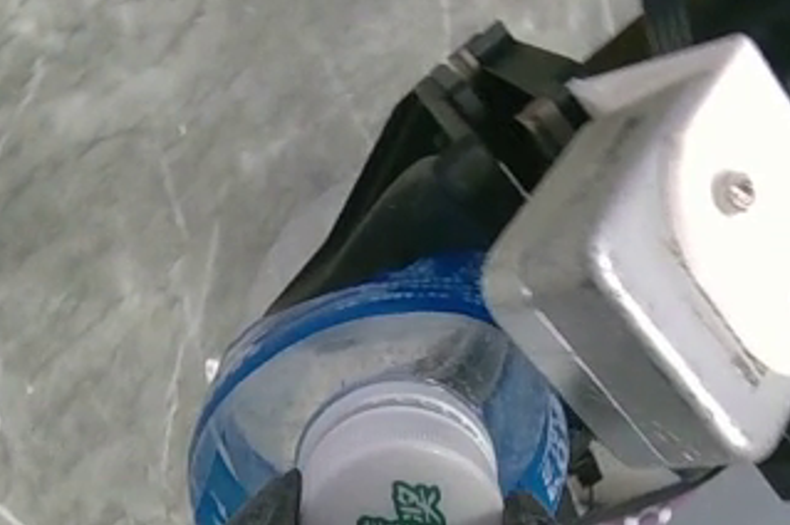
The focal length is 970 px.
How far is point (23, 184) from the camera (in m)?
0.312
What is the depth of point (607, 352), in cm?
12.4
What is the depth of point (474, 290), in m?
0.183
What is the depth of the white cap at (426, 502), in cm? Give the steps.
True size ≈ 2.8 cm
Edge pixels: (299, 507), (500, 500)
Size in the image = sqrt((500 - 299)^2 + (507 - 500)^2) = 201 px
Distance = focal length * true size / size in the image = 970 * 2.8 / 201 = 13.5 cm
